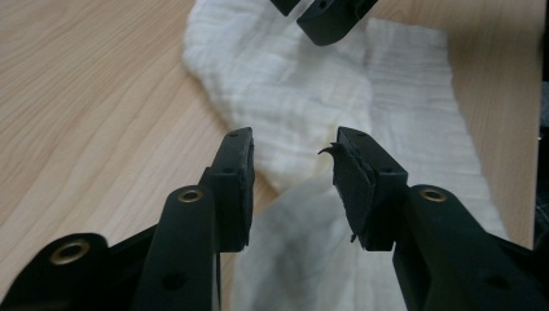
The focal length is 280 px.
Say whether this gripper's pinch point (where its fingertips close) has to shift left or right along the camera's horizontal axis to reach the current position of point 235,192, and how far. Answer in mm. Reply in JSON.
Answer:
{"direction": "left", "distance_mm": 21}

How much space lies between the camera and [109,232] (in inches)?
5.50

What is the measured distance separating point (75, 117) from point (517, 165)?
10.88 inches

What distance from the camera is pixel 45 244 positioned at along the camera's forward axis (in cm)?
13.6

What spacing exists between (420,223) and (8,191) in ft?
0.632

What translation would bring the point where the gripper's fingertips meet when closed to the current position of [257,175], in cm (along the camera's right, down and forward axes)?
(-2.0, 0.9, 4.7)

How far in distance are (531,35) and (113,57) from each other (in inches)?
13.40

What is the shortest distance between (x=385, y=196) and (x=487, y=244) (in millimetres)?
24

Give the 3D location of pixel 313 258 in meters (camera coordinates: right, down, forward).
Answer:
(0.019, 0.049, 0.135)

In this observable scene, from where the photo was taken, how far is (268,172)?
0.508 feet

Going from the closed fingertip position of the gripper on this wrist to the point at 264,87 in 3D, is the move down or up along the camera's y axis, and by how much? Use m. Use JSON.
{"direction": "up", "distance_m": 0.044}

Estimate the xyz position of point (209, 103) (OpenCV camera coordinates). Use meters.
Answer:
(-0.043, -0.034, 0.184)

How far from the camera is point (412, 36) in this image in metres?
0.229

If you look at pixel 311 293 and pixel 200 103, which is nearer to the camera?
pixel 311 293

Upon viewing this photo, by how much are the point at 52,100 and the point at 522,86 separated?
330 mm

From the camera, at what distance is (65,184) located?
15.1cm

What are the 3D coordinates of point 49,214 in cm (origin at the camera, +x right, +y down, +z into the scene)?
(-11.5, 3.0, 14.3)

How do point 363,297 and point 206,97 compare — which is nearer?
point 363,297

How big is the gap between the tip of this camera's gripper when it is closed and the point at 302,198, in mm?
34

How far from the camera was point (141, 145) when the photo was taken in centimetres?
16.5

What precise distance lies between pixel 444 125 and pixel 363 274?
116 millimetres

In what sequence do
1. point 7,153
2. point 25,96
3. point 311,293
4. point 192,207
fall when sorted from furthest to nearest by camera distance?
point 25,96 → point 7,153 → point 311,293 → point 192,207

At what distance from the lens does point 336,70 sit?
19.0 centimetres

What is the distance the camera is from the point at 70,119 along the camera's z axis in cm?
17.1

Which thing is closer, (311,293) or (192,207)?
(192,207)

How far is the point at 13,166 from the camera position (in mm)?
154

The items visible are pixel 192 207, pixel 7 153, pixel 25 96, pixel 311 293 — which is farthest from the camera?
pixel 25 96
